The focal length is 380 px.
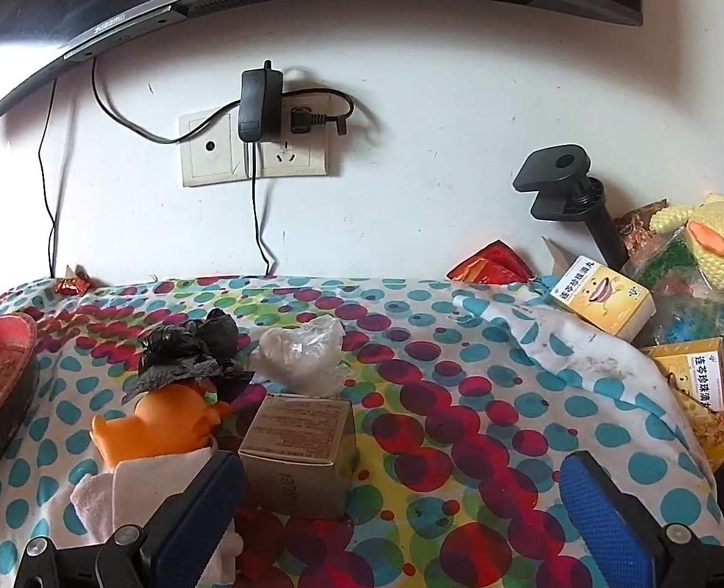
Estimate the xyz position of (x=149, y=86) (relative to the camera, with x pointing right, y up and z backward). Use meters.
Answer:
(-0.253, 0.251, -0.339)

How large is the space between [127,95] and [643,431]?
0.59 m

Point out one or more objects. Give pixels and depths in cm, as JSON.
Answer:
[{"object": "orange duck toy", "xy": [152, 420], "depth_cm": 16.3}, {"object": "tan carton", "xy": [300, 456], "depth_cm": 14.3}, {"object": "black bag", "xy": [190, 347], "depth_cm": 21.4}, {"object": "white cloth", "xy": [128, 487], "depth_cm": 11.6}, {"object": "polka-dot cover", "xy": [463, 420], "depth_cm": 21.5}]

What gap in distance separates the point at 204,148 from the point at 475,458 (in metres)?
0.39

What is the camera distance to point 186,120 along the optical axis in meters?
0.35

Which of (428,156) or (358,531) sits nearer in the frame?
(358,531)

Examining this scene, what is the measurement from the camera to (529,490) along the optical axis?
6.40 inches

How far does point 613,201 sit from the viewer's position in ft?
1.17

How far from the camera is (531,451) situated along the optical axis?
18.8cm

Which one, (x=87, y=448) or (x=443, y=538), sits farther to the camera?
(x=87, y=448)

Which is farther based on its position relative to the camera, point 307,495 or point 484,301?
point 484,301

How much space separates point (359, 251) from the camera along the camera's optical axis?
0.41m

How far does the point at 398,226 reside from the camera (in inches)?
15.69

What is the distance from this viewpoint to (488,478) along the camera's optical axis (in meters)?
0.17

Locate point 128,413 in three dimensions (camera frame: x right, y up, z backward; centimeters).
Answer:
(-17.2, -7.9, -22.5)

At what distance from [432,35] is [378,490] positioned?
1.281 ft

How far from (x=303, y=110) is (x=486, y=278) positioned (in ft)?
0.87

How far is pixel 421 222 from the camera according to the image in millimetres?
394
